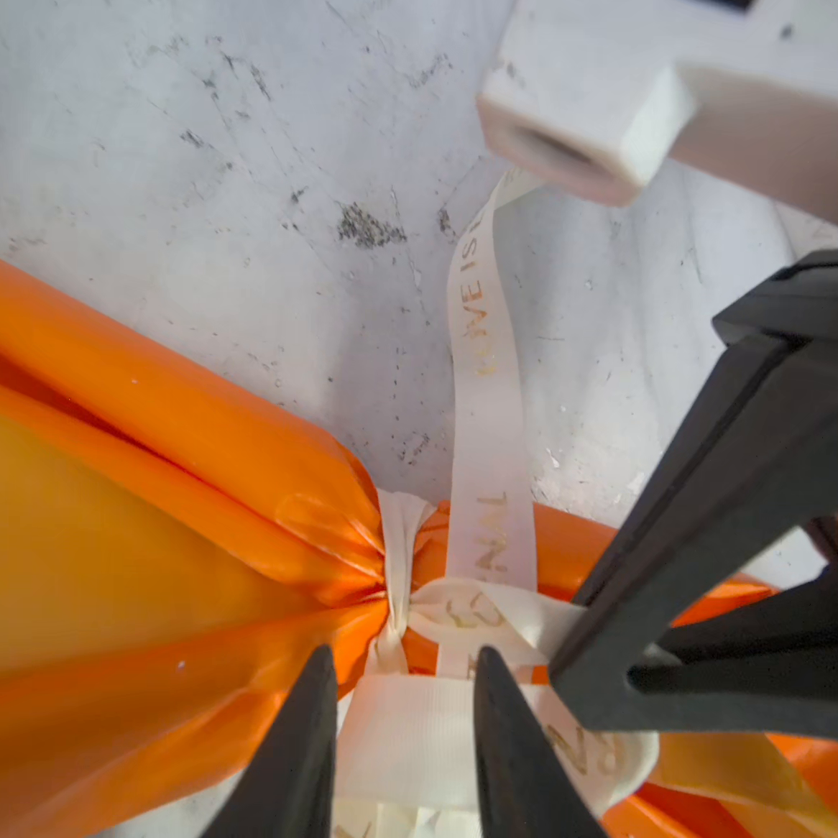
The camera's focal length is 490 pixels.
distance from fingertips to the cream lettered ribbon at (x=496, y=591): 1.2 inches
